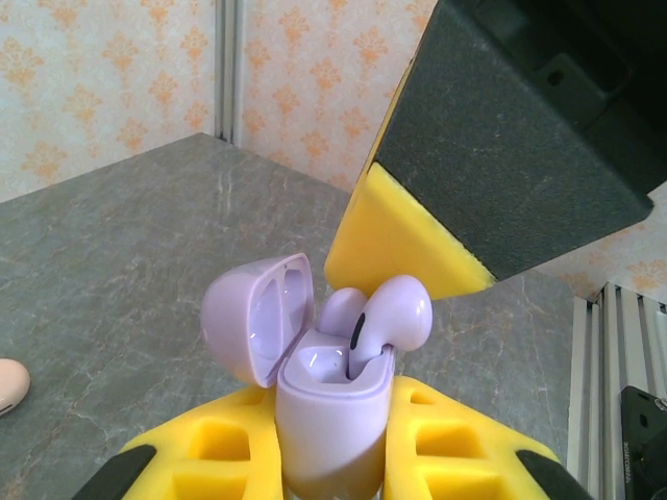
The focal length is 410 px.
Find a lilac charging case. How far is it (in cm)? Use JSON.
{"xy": [261, 332], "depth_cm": 7.6}
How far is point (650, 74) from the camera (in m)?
0.078
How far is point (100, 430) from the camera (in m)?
0.321
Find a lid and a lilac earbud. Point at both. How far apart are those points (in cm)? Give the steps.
Lid: pixel (257, 306), depth ≈ 7.5 cm
Lilac earbud: pixel (397, 317), depth ≈ 7.7 cm
Gap across the image ≈ 2.6 cm
Depth gap = 7.7 - 7.5 = 0.2 cm
Distance = √(gap across the image² + depth gap²) = √(2.6² + 0.2²) = 2.6 cm
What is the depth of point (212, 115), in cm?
80.8
